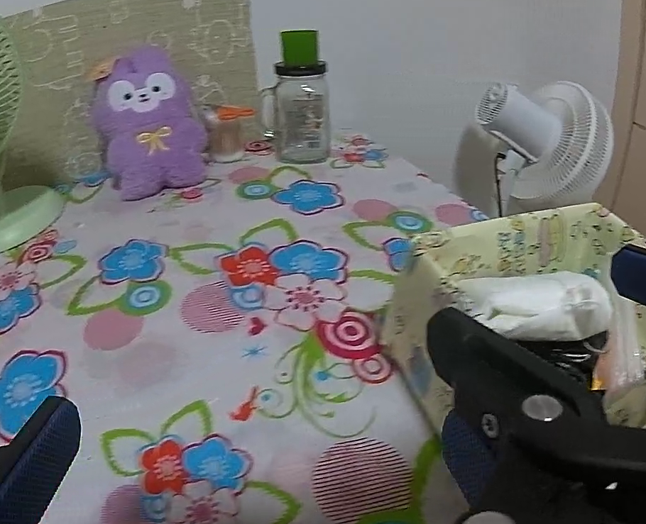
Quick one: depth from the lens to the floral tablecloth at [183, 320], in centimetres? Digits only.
34.3

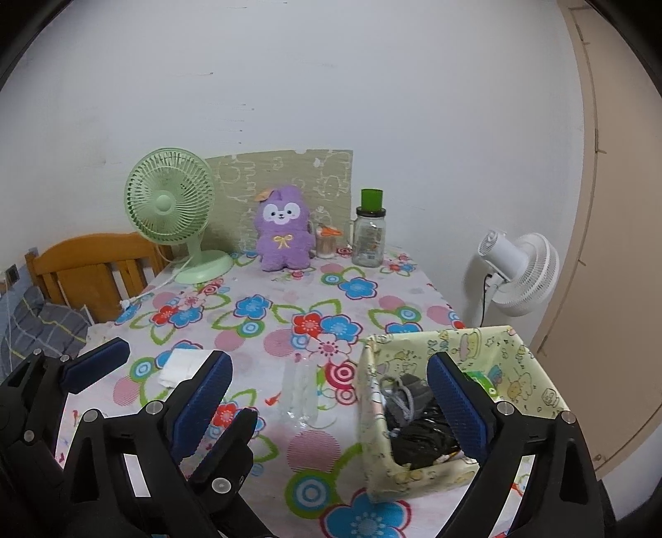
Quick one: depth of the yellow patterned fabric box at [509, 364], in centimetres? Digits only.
24.6

